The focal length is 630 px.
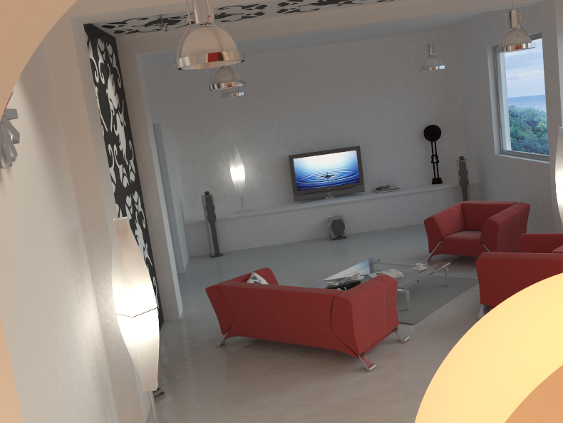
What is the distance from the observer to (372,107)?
12028mm

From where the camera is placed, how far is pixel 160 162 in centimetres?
1021

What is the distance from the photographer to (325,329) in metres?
5.86

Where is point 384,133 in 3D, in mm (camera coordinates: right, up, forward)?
(1976, 1503, 12115)

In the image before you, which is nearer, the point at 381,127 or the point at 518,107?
the point at 518,107

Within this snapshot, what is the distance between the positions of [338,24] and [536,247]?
345cm

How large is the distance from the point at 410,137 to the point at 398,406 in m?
7.92

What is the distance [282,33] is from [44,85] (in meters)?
3.66

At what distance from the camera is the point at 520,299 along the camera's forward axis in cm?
214

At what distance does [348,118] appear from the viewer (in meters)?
12.0

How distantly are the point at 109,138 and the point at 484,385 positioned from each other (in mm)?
5222

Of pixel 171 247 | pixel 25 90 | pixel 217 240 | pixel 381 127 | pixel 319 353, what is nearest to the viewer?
pixel 25 90

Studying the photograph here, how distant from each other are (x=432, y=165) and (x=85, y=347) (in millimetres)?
8994

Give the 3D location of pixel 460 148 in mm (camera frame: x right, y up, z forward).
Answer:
(3465, 1217, 12242)

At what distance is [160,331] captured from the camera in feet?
25.0

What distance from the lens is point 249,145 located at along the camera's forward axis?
12.0 meters

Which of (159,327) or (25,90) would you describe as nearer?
(25,90)

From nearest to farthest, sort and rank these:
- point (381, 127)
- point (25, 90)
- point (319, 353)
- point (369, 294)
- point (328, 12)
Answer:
1. point (25, 90)
2. point (369, 294)
3. point (319, 353)
4. point (328, 12)
5. point (381, 127)

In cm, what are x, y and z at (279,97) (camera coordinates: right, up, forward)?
(-5, 214, 1191)

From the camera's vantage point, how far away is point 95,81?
6129mm

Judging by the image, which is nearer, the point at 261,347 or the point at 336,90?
the point at 261,347

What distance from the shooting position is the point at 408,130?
1214 centimetres

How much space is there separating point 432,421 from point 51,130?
3.52 m
